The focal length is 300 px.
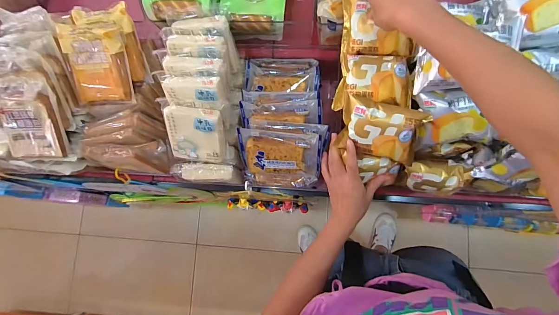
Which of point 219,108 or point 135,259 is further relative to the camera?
point 135,259

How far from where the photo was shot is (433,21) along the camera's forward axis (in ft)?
1.144

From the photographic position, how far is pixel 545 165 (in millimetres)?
284

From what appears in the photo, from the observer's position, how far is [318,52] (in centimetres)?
67.1

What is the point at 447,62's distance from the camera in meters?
0.345

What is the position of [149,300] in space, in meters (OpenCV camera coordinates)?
(-0.650, 0.715, 1.494)

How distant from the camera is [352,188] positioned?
511 millimetres

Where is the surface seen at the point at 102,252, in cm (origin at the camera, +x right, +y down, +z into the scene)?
(-91.4, 48.9, 154.3)

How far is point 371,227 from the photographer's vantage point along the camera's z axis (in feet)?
4.419

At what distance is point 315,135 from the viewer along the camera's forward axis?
0.541 meters

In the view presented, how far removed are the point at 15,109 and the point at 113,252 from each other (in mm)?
1201

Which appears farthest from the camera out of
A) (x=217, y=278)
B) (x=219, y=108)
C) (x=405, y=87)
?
(x=217, y=278)

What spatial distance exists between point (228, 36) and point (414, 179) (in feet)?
1.391

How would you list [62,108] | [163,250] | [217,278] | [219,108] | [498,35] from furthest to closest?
[163,250] → [217,278] → [62,108] → [219,108] → [498,35]

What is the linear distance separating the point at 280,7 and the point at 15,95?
52.5 cm

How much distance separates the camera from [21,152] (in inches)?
24.05

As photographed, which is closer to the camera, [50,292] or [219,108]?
[219,108]

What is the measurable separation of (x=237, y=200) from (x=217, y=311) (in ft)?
2.739

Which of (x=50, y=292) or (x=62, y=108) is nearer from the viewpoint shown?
(x=62, y=108)

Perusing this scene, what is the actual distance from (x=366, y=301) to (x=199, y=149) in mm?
382

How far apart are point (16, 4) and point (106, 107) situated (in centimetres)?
35.6

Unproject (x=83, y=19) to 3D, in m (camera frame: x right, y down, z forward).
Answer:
(-0.369, -0.259, 0.561)

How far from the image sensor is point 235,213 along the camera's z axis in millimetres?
1461
